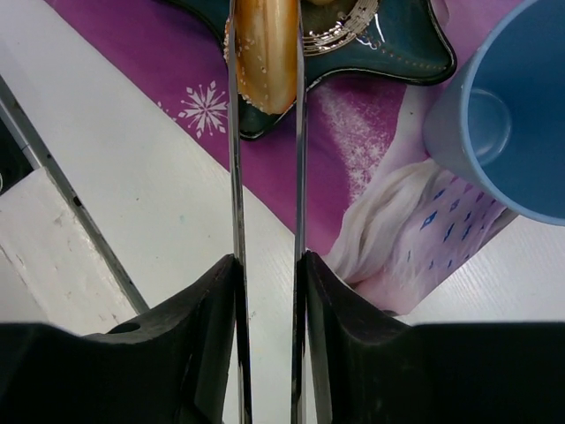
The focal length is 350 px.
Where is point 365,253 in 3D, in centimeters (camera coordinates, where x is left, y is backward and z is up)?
(-6.1, -26.3, -3.0)

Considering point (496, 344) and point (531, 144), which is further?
point (531, 144)

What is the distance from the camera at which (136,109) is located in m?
0.279

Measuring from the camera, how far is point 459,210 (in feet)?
0.810

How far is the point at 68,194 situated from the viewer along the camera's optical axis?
0.999 ft

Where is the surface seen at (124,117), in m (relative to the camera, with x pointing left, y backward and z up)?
(0.131, -0.283, 0.079)

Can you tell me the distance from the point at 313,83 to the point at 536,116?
13.7 cm

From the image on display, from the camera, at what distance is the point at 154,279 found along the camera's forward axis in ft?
1.000

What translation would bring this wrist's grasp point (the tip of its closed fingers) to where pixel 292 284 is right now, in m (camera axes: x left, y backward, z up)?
(-0.012, -0.135, -0.038)

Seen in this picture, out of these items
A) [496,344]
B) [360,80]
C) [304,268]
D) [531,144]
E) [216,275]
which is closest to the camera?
[496,344]

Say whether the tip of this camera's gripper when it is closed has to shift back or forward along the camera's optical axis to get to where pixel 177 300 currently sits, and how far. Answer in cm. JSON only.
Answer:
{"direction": "back", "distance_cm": 5.6}

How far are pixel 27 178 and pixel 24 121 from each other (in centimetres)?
5.0

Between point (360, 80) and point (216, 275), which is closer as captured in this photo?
point (216, 275)

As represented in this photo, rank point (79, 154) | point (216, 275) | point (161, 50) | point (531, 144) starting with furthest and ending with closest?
point (79, 154)
point (161, 50)
point (531, 144)
point (216, 275)

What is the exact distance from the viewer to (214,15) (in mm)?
228

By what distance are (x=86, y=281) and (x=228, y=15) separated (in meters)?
0.256

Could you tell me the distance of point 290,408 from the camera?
0.305m

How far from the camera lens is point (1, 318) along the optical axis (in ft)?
1.136

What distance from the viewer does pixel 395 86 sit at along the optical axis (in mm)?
240

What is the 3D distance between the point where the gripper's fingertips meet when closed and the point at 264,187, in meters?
0.123

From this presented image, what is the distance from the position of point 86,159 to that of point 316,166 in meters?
0.197

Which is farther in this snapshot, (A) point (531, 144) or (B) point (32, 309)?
(B) point (32, 309)

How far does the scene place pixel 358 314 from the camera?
0.270 ft

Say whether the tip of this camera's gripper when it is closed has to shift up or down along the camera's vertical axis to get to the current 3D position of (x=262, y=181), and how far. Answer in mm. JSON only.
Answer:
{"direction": "up", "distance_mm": 44}

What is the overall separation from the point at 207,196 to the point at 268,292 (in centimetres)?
9.3

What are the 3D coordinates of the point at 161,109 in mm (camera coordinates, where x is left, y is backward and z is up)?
(96, -270, 82)

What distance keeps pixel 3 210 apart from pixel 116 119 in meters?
0.145
